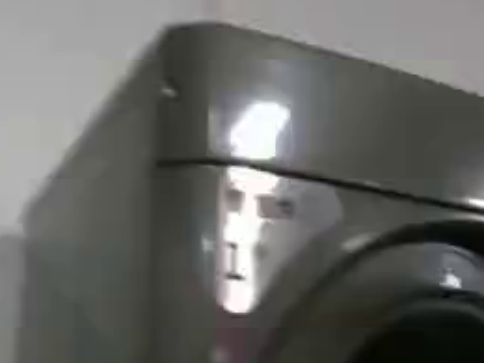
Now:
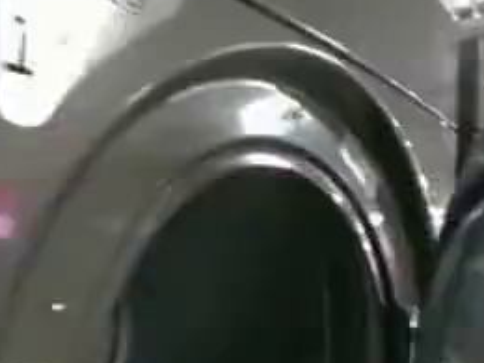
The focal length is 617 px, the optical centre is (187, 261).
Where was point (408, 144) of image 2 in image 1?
out of view
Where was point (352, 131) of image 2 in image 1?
out of view
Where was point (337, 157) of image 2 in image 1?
out of view
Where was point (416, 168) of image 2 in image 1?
out of view
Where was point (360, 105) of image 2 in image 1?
out of view
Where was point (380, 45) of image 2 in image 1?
out of view
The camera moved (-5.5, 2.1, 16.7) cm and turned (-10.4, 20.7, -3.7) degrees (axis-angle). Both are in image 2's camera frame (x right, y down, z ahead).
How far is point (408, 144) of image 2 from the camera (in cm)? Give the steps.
Match in image 1: out of view, so can't triangulate
Estimated depth ≈ 62.9 cm
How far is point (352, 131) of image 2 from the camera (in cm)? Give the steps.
Match in image 1: out of view, so can't triangulate
Estimated depth ≈ 58.0 cm
